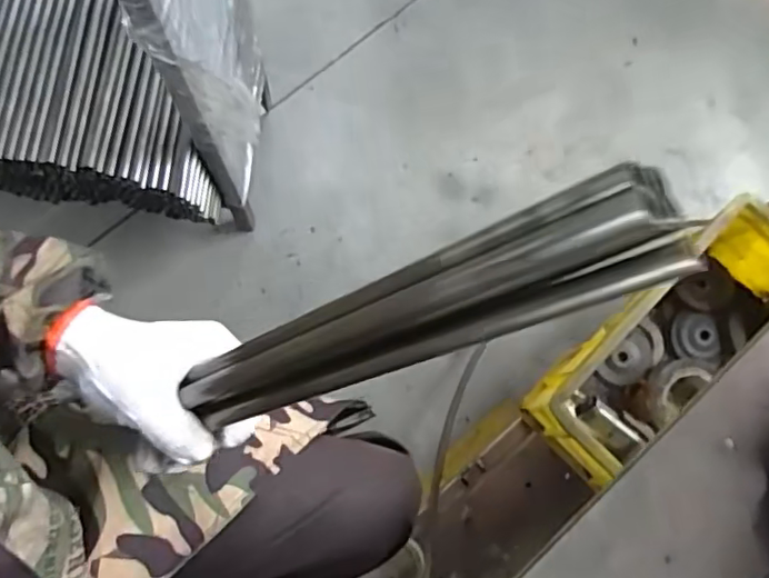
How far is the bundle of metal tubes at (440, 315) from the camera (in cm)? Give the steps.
Opposite edges: (179, 393), (697, 222)
Actual size ≈ 25.9 cm
Size in the image = √((697 - 179)² + (393 - 222)²) = 545 px
Focal length ≈ 640 px
Distance from the camera = focal length × actual size / size in the image = 640 × 25.9 / 545 = 30.4 cm
